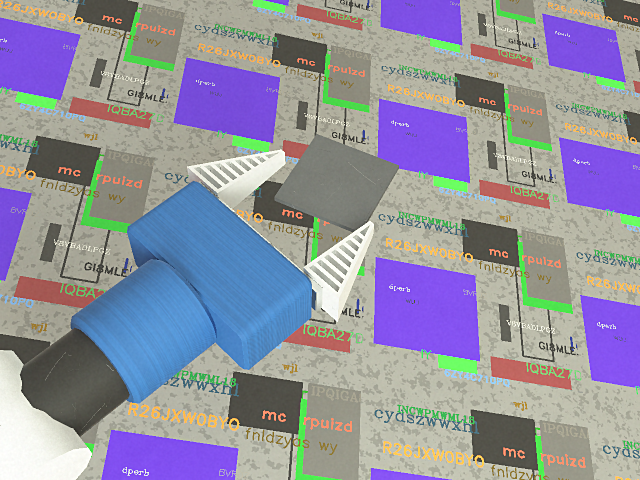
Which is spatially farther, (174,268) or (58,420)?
(174,268)

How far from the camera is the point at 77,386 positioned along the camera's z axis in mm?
517

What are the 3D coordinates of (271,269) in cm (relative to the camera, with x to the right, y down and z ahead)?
(-3.0, 1.8, 56.2)

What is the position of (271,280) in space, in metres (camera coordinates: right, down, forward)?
(-0.030, 0.025, 0.558)

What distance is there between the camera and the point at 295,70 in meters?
0.920

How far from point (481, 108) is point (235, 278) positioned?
18.90 inches

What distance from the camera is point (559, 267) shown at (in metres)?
0.855

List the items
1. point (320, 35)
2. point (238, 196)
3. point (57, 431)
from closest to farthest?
point (57, 431)
point (238, 196)
point (320, 35)

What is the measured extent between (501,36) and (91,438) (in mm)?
642

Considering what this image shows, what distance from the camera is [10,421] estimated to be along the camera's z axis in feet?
1.619

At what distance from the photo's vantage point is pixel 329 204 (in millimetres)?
619

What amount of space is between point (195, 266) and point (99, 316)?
66 mm

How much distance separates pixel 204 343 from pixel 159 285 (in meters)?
0.046

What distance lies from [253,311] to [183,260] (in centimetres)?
5.8

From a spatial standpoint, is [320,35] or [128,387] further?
[320,35]

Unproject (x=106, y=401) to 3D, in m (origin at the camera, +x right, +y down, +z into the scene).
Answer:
(-0.123, 0.093, 0.528)

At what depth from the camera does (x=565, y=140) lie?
95.6 centimetres

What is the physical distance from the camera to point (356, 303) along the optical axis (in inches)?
30.60

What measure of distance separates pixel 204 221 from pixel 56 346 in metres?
0.120

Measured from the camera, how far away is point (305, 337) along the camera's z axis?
0.746m

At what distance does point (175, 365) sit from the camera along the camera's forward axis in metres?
0.547

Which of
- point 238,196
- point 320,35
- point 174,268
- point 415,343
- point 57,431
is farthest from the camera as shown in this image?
point 320,35
